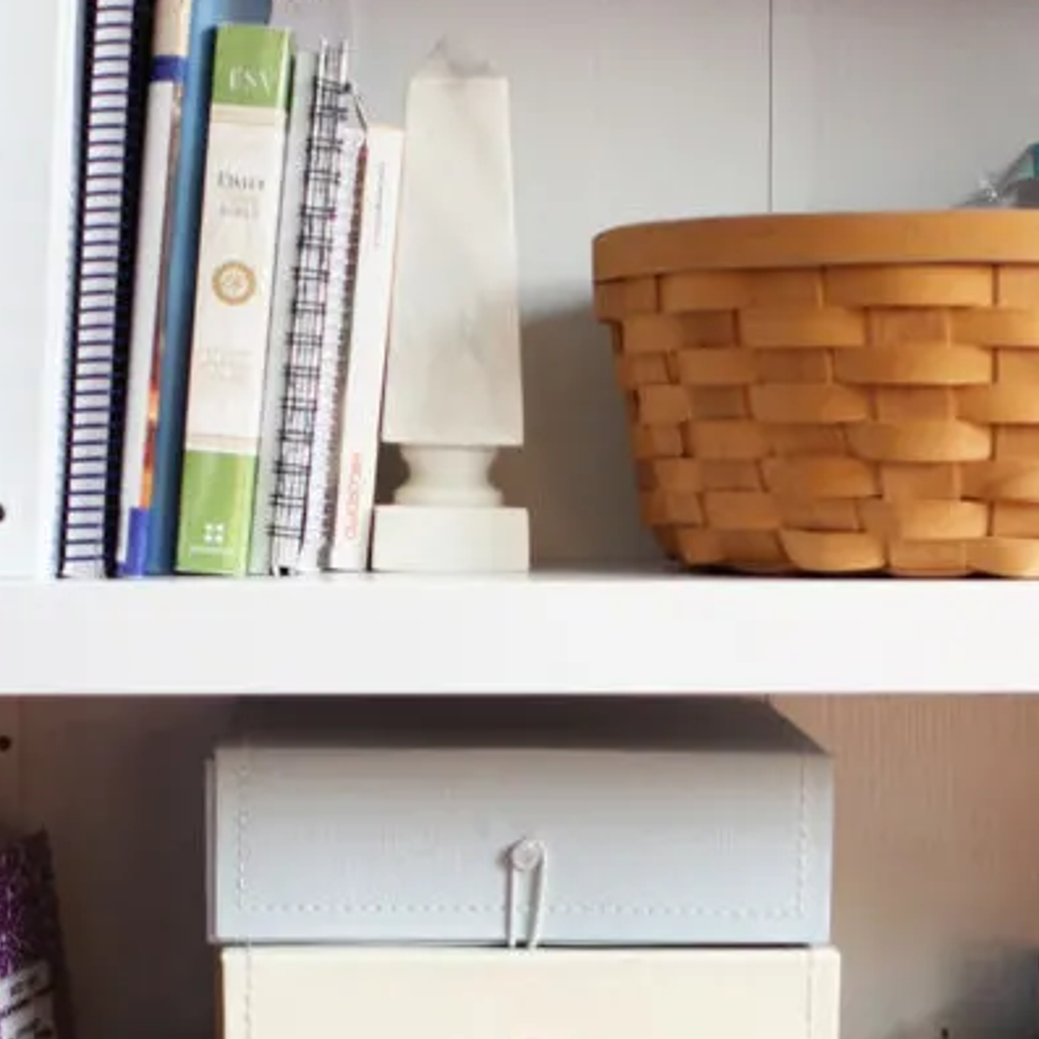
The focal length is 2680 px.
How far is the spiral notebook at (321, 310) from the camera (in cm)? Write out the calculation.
Edge pixels: (341, 48), (294, 575)
True span ≈ 24.1 cm
Span in pixels = √((341 − 294)² + (575 − 48)²) = 529 px
Depth = focal length × true span ÷ span in pixels = 2680 × 24.1 ÷ 529 = 122.1 cm
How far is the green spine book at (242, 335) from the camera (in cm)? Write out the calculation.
Edge pixels: (255, 26), (210, 578)
True span ≈ 24.7 cm
Span in pixels = √((255 − 210)² + (578 − 26)²) = 554 px
Depth = focal length × true span ÷ span in pixels = 2680 × 24.7 ÷ 554 = 119.5 cm
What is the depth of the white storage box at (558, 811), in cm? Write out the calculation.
Edge pixels: (207, 827), (831, 827)
True span ≈ 29.0 cm
Span in pixels = 831 − 207 = 624 px
Depth = focal length × true span ÷ span in pixels = 2680 × 29.0 ÷ 624 = 124.6 cm
